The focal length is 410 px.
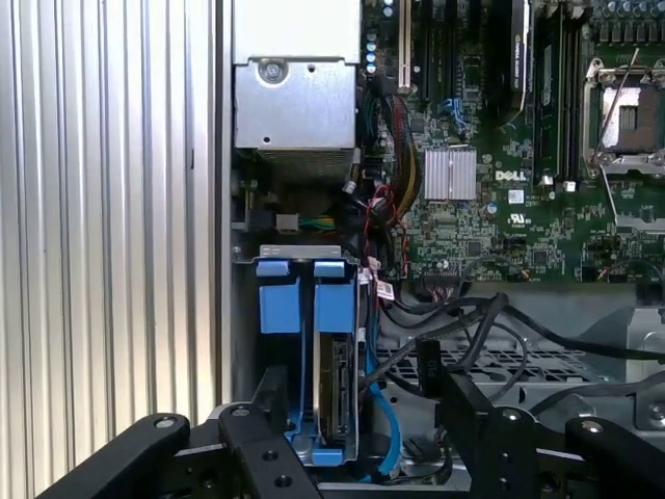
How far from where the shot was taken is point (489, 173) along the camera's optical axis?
35.3 centimetres

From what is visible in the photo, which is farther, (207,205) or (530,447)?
(207,205)

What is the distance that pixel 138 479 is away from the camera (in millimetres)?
90

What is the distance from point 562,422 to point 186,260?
0.321 metres

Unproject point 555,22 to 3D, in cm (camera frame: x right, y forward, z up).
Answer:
(18.2, 33.1, 18.9)

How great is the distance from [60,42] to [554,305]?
1.673ft

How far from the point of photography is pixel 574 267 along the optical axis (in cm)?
35.8

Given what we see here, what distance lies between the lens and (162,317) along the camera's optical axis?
38.1cm

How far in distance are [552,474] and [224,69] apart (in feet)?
0.694

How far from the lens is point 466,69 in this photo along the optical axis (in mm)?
349

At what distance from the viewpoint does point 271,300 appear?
223 millimetres

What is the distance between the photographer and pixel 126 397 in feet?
1.254

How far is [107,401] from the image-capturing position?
38.3 centimetres

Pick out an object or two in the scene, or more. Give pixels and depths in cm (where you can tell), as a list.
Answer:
- disk (338, 385): 23.1 cm
- blue wire (395, 435)

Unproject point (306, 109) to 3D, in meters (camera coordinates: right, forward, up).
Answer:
(-0.013, 0.211, 0.075)

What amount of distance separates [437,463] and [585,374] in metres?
0.131

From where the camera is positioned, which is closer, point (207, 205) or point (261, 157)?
point (261, 157)
